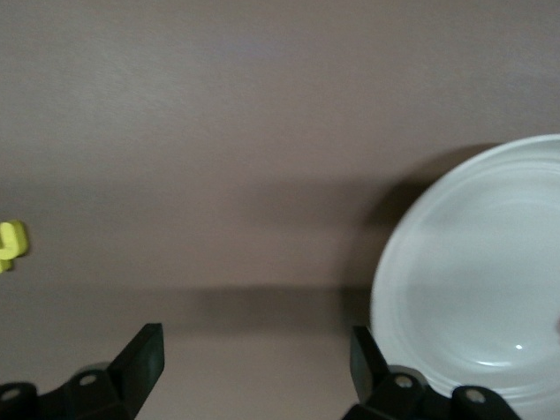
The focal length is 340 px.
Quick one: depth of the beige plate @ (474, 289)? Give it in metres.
0.223 metres
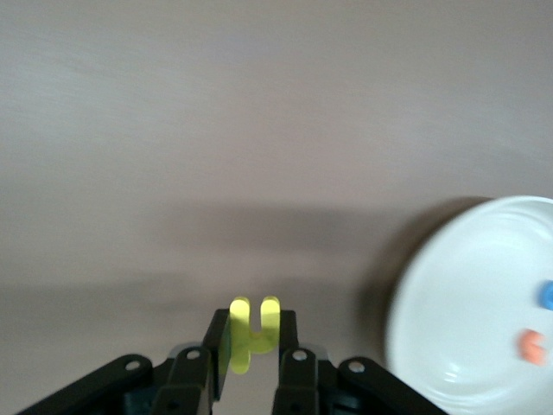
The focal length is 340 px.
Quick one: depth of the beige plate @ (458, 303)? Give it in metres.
0.266 metres
